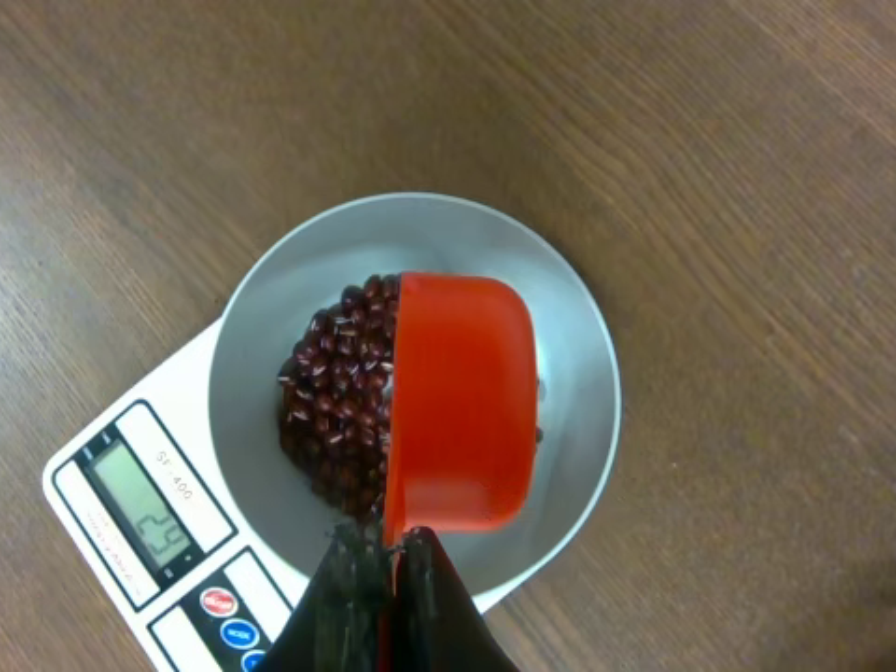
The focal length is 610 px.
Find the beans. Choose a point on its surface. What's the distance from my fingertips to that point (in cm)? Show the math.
Where the fingertips would meet: pixel (394, 557), depth ≈ 9.5 cm
Beans: pixel (336, 400), depth ≈ 21.2 cm
Forward = object depth - fingertip depth = 21.2 - 9.5 = 11.7 cm
Right of the fingertips ≈ -2.1 cm
Down from the fingertips ≈ -1.2 cm
Distance = √(forward² + right² + down²) = √(11.7² + (-2.1)² + (-1.2)²) = 11.9 cm
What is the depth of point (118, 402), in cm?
24.7
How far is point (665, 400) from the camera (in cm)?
25.1
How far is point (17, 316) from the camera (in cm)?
27.7
